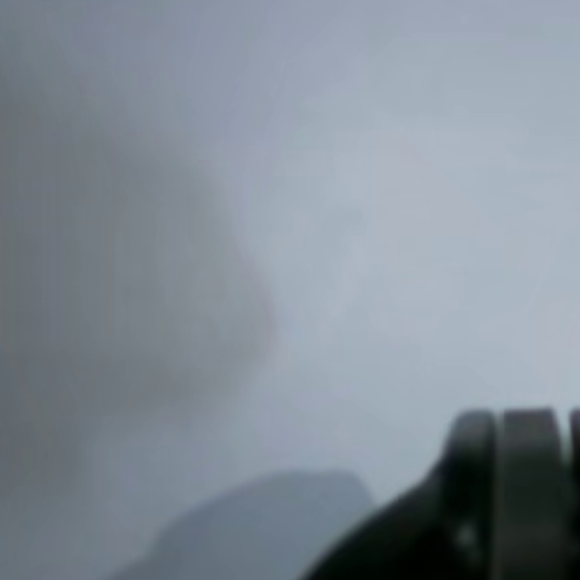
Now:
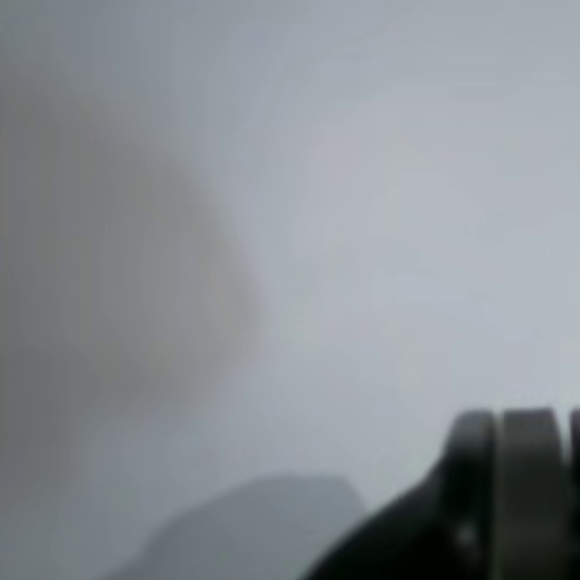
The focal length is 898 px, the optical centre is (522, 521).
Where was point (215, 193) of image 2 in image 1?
[221, 176]
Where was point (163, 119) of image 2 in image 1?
[168, 103]
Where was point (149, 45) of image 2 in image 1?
[152, 29]
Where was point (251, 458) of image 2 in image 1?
[264, 442]
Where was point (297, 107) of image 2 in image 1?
[302, 88]
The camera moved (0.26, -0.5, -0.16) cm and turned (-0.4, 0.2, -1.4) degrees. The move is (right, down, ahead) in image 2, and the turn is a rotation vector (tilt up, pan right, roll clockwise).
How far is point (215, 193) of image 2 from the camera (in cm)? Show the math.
In image 1: (221, 176)
Lens distortion: small
Without the rotation = (221, 176) rotated by (0.4, -0.2, 1.4) degrees = (225, 161)
Parallax in y = 161 - 193 = -32 px
Pixels from centre = 161 - 521 = -360 px
Depth = (focal length * move down - pixels from centre * move ahead) / parallax = (898 * (-0.5) - (-360) * (-0.16)) / (-32) = (-449 - 57.6) / (-32) = -506.6 / (-32) = 15.8 cm
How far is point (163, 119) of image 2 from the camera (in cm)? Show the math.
In image 1: (168, 103)
Lens distortion: small
Without the rotation = (168, 103) rotated by (0.4, -0.2, 1.4) degrees = (174, 86)
Parallax in y = 86 - 119 = -33 px
Pixels from centre = 86 - 521 = -435 px
Depth = (focal length * move down - pixels from centre * move ahead) / parallax = (898 * (-0.5) - (-435) * (-0.16)) / (-33) = (-449 - 69.6) / (-33) = -518.6 / (-33) = 15.7 cm
